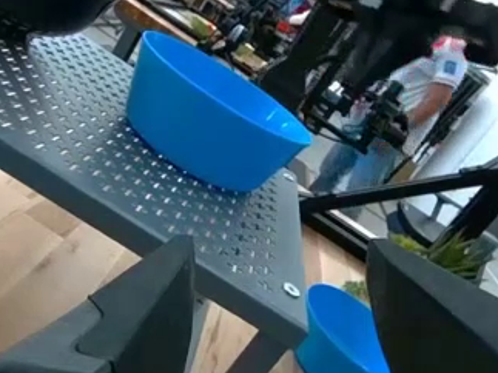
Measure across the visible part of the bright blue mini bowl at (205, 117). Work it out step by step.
Real size ≈ 10.1 cm
Edges: (135, 72), (281, 167)
Size in the image = √((281 - 135)² + (167 - 72)²) = 174 px
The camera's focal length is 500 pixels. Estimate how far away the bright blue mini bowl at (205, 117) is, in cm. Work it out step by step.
Distance = focal length · real size / size in the image = 500 · 10.1 / 174 = 29.0 cm
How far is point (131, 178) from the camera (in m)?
0.25
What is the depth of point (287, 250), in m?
0.28
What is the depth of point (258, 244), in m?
0.27
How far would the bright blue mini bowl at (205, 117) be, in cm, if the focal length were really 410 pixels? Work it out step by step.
Distance = focal length · real size / size in the image = 410 · 10.1 / 174 = 23.8 cm
